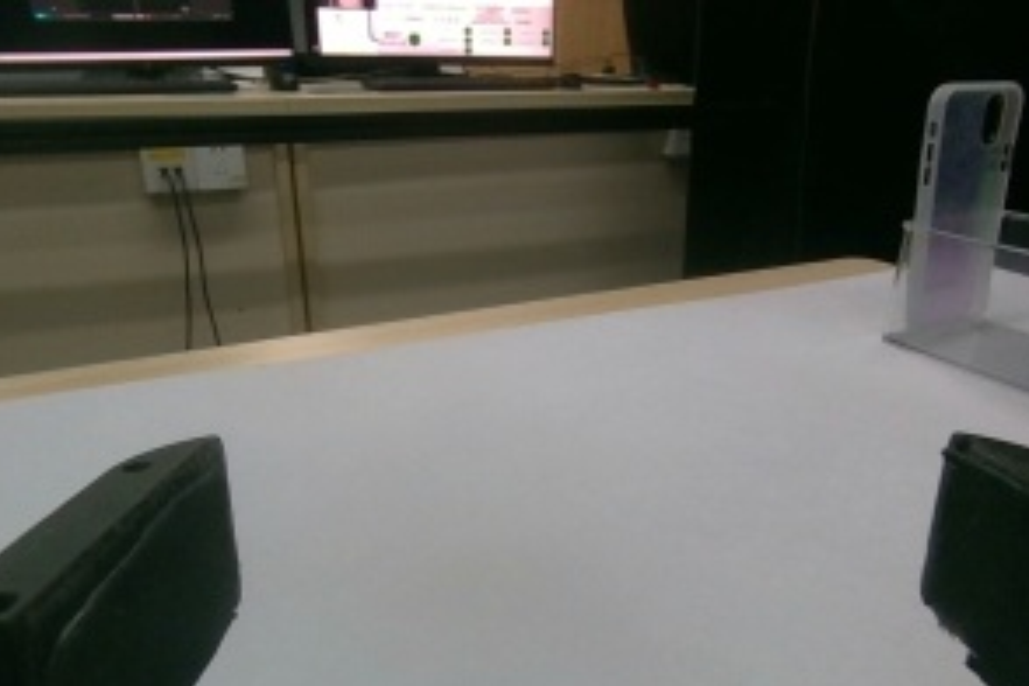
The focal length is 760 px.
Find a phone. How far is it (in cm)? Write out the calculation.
Location: (971, 131)
Edges: (938, 325), (978, 83)
Apparent span = √((978 - 938)² + (325 - 83)²) = 245 px
True span ≈ 13.9 cm
Depth = focal length · true span / apparent span = 760 · 13.9 / 245 = 43.1 cm
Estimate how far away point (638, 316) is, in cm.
50.0
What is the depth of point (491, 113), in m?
1.22
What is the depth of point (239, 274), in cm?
144.8
